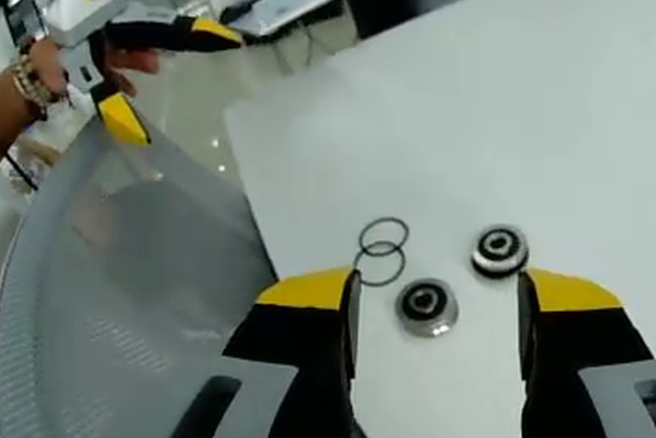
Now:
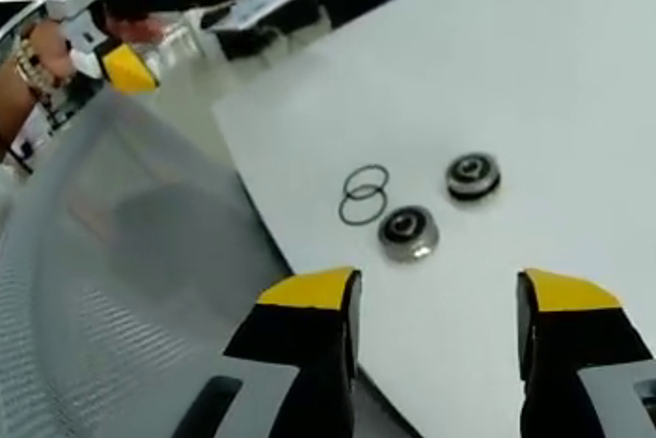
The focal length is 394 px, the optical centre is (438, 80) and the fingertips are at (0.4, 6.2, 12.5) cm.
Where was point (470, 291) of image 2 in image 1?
[488, 377]
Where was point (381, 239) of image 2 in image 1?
[398, 311]
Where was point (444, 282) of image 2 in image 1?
[461, 363]
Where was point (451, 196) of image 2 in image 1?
[475, 270]
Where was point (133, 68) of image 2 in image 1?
[126, 120]
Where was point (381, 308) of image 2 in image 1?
[393, 380]
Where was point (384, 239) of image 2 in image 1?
[402, 313]
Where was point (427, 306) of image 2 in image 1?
[442, 385]
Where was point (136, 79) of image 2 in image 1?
[129, 132]
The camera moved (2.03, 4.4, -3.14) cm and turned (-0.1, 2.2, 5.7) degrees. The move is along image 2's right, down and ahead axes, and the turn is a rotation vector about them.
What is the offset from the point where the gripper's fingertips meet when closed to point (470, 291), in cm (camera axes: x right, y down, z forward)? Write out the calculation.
Match in image 1: (488, 377)
Lens distortion: too large to triangulate
Depth by eye ~ 22.4 cm
Right of the camera ~ 2.0 cm
Down from the camera ~ 13.4 cm
From the fingertips = (right, down, depth) - fingertips = (2.0, 13.4, 22.4) - (0.4, 6.2, 12.5) = (1.6, 7.2, 9.9) cm
If I closed now, would that point be between the fingertips? no
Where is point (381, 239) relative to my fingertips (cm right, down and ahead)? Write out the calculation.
Match in image 1: (398, 311)
Lens distortion: too large to triangulate
Depth by eye ~ 26.0 cm
Right of the camera ~ -4.1 cm
Down from the camera ~ 11.2 cm
From the fingertips = (right, down, depth) - fingertips = (-4.1, 11.2, 26.0) - (0.4, 6.2, 12.5) = (-4.5, 5.0, 13.5) cm
If I closed now, would that point be between the fingertips? no
